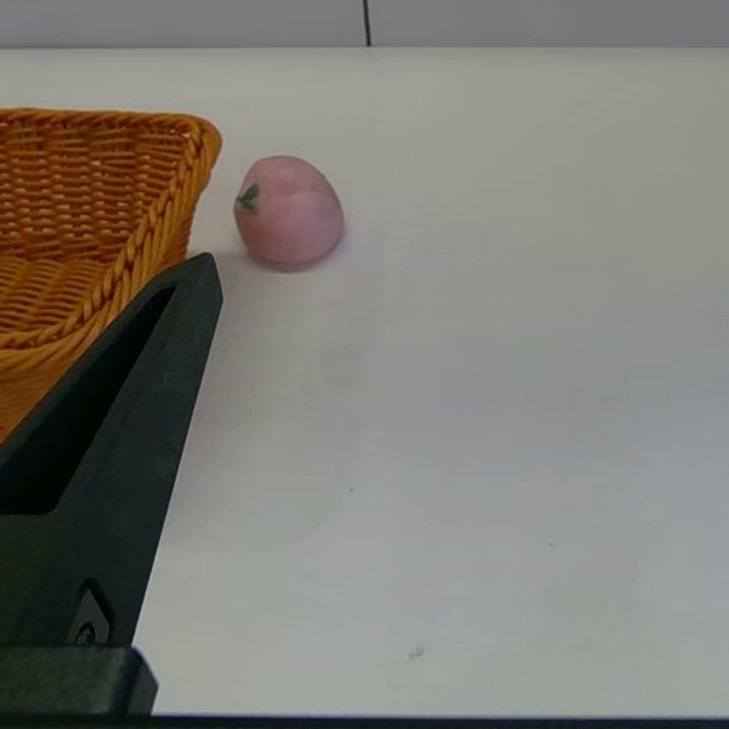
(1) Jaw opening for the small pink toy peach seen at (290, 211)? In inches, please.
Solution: 2.3
